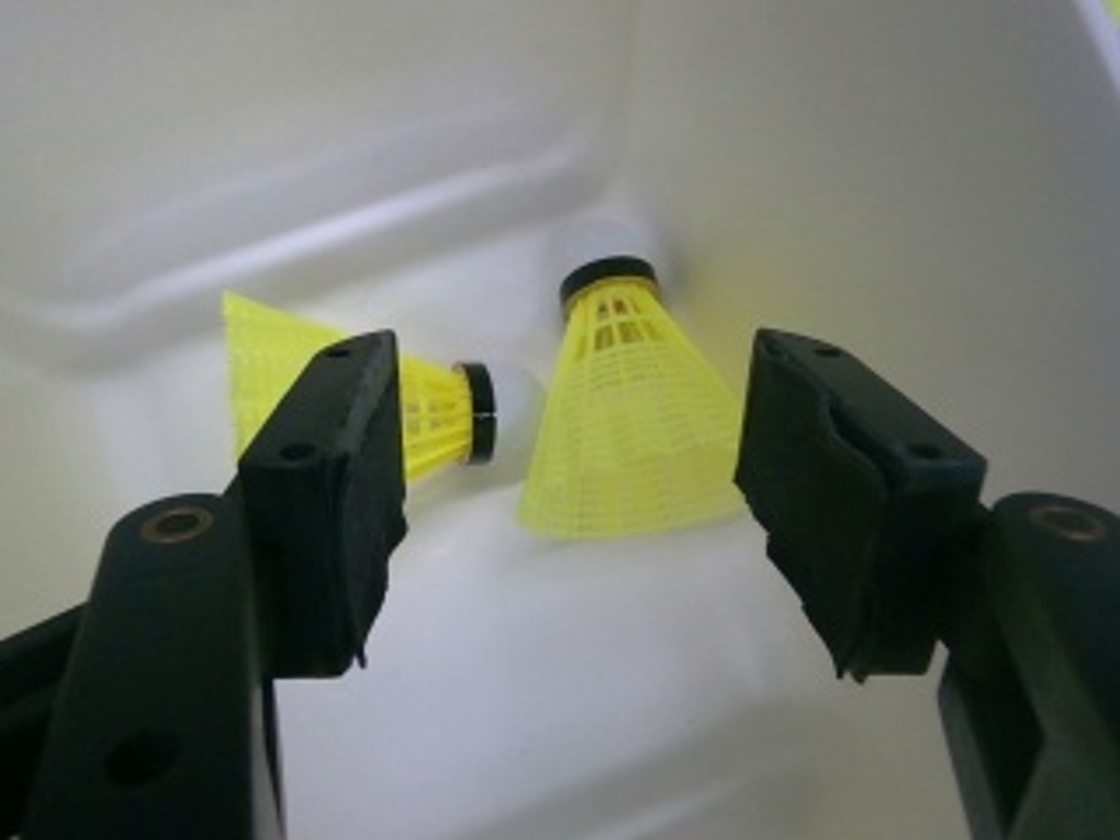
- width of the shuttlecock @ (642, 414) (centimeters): 4.1
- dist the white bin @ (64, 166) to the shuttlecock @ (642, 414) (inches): 6.0
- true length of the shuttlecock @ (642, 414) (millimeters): 75
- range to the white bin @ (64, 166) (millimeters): 186
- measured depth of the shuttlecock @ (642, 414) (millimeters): 170
